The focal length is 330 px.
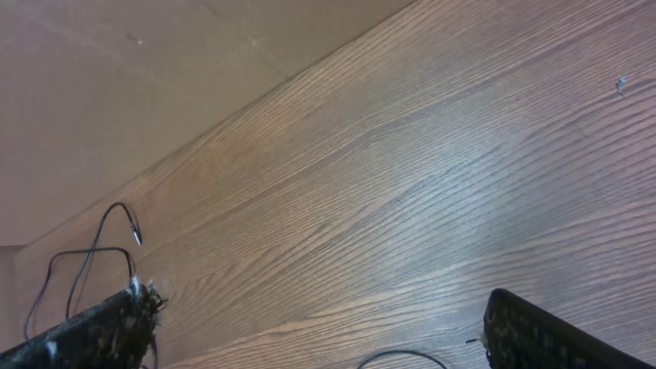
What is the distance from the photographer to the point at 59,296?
762 mm

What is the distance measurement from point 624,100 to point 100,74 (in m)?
0.655

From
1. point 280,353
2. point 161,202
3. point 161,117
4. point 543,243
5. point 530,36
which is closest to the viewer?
point 543,243

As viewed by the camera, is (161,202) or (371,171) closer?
(371,171)

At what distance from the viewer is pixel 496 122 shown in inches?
17.33

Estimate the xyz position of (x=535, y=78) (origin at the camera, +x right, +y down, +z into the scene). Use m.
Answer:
(0.273, -0.136, 0.428)

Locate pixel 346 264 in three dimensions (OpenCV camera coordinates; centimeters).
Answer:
(3.2, 12.2, 49.6)

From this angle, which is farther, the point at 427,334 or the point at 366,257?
the point at 366,257

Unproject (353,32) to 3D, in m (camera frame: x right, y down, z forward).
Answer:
(0.045, -0.241, 0.531)

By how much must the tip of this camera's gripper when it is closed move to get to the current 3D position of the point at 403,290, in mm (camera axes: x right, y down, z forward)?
(108, 114, 363)

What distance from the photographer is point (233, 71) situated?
521 millimetres

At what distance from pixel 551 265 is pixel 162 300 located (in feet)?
2.102

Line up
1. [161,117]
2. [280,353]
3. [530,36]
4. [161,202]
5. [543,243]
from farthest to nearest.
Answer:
[161,202], [161,117], [280,353], [530,36], [543,243]

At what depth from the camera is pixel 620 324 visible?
36.1 centimetres

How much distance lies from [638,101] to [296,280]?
0.497m

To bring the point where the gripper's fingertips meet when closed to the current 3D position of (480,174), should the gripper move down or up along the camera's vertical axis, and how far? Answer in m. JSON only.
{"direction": "up", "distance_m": 0.046}

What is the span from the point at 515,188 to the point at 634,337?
0.641ft

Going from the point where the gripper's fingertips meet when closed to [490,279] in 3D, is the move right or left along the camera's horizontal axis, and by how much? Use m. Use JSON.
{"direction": "right", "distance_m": 0.209}

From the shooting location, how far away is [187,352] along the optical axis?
59.1 centimetres

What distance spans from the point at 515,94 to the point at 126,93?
21.52 inches

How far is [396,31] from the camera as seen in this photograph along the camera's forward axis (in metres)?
0.517

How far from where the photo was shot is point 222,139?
626 millimetres

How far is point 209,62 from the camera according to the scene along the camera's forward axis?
488 millimetres

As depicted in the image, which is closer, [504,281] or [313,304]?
[504,281]

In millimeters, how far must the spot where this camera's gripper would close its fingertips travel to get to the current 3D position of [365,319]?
415

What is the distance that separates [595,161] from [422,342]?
0.308m

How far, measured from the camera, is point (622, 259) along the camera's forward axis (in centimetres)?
36.8
